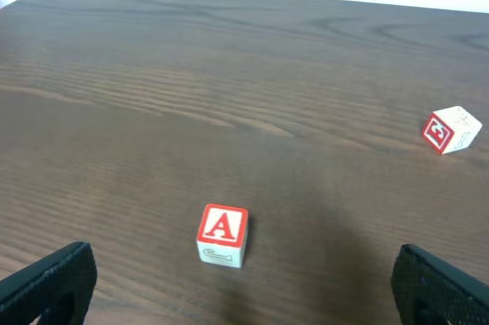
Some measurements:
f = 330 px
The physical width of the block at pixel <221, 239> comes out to 1.2 inches.
